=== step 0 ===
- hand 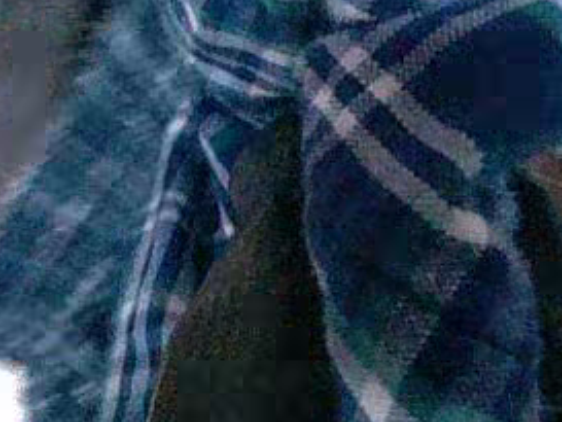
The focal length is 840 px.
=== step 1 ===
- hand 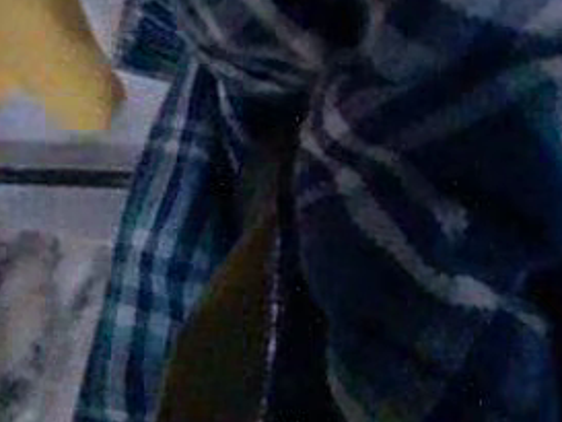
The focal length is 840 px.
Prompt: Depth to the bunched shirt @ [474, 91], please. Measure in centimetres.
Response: Roughly 6.0 centimetres

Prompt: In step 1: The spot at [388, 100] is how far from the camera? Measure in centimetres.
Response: Roughly 6.4 centimetres

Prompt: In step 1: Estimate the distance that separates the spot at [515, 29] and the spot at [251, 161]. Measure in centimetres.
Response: Roughly 5.5 centimetres

